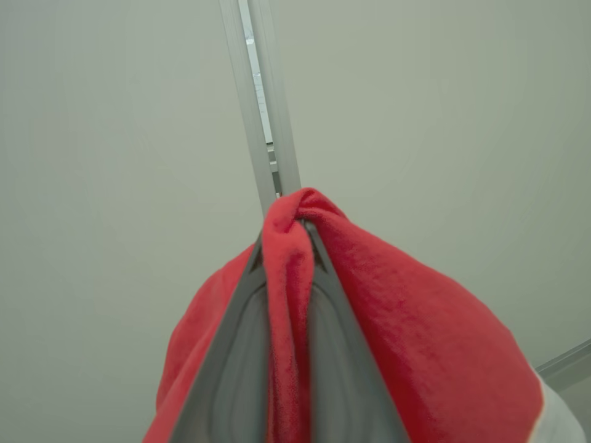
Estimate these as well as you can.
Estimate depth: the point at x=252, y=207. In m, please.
~0.536 m

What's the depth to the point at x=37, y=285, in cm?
~44.5 cm

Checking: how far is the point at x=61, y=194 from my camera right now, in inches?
~17.3 in

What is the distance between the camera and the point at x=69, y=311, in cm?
~46.6 cm

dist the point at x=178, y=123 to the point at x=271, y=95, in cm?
~16.4 cm

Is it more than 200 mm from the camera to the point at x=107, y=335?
yes

